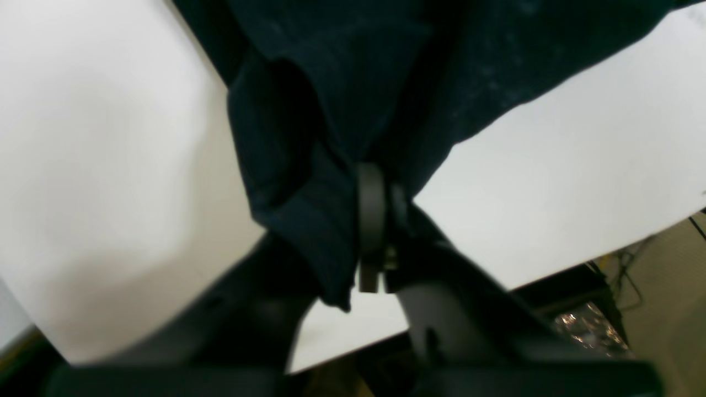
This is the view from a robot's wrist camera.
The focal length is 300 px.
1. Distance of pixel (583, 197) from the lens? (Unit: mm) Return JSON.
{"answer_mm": 161}
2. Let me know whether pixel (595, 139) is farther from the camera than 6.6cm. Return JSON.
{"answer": true}
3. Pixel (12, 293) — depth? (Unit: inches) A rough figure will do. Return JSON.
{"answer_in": 10}
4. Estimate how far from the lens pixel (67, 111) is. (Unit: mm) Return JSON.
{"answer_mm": 202}
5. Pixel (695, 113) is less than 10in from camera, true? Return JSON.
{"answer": true}
